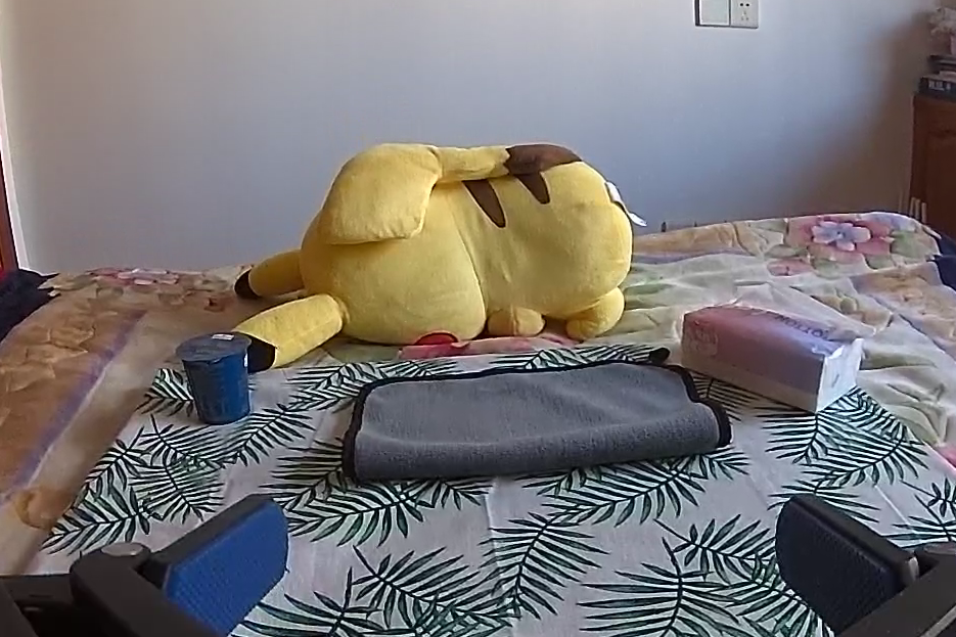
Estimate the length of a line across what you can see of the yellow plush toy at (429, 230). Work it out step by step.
Real span ≈ 21.6 cm
Edges: (422, 145), (438, 331)
Apparent span = √((438 - 422)² + (331 - 145)²) = 187 px
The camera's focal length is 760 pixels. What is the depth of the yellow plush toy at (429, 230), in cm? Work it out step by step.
Depth = focal length · real span / apparent span = 760 · 21.6 / 187 = 87.8 cm
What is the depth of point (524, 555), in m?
0.466
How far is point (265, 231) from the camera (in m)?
1.843
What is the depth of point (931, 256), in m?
1.103
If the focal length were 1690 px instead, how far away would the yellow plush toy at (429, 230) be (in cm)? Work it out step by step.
Depth = focal length · real span / apparent span = 1690 · 21.6 / 187 = 195.2 cm
